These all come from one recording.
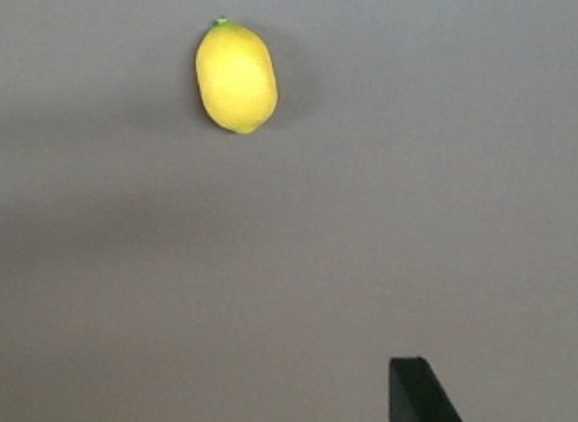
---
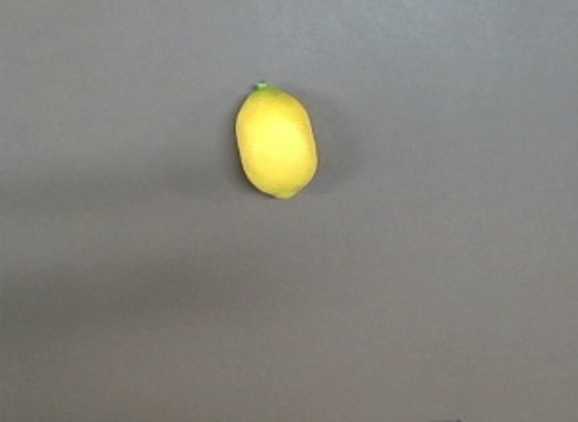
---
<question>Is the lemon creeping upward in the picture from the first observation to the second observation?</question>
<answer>No.</answer>
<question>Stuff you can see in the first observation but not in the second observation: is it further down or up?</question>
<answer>Down.</answer>
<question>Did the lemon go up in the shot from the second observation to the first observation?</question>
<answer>Yes.</answer>
